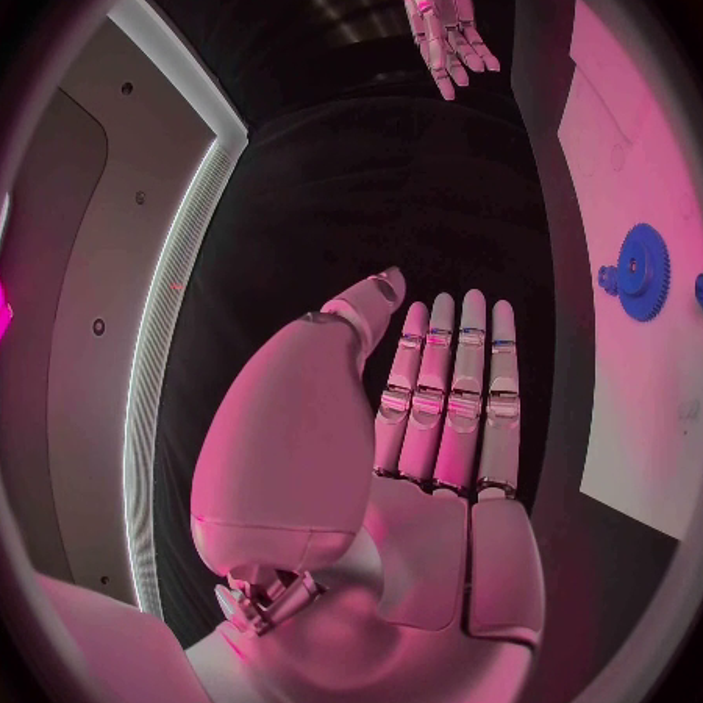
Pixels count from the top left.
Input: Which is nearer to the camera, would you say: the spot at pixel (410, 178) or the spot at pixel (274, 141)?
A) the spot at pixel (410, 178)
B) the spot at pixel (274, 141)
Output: A) the spot at pixel (410, 178)
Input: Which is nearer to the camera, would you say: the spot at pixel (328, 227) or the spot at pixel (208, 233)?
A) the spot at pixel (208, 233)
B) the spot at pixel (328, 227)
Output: B) the spot at pixel (328, 227)
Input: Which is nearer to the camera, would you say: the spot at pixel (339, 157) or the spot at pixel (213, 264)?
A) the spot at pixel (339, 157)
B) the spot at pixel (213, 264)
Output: A) the spot at pixel (339, 157)
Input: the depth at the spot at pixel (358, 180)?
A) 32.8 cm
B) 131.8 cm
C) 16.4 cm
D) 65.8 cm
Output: D) 65.8 cm
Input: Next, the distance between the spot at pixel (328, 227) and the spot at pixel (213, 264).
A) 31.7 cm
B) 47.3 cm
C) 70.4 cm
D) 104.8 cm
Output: C) 70.4 cm
